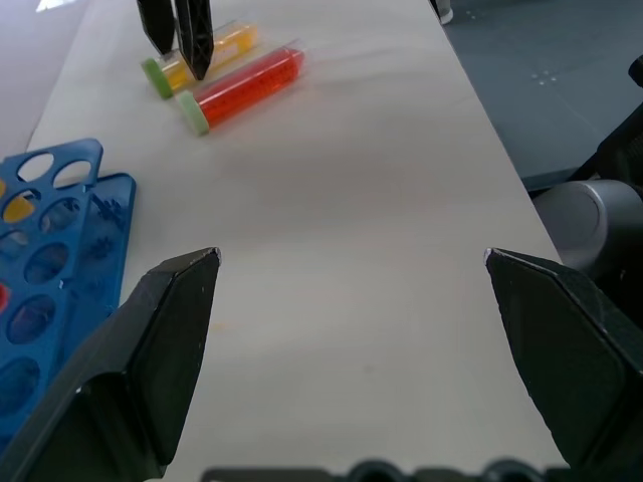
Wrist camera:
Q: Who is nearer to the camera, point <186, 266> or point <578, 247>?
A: point <186, 266>
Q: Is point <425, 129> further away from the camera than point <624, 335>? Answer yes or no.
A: yes
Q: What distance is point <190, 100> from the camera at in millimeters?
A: 301 mm
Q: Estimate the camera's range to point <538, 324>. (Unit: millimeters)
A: 81 mm
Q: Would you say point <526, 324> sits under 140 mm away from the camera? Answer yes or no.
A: yes
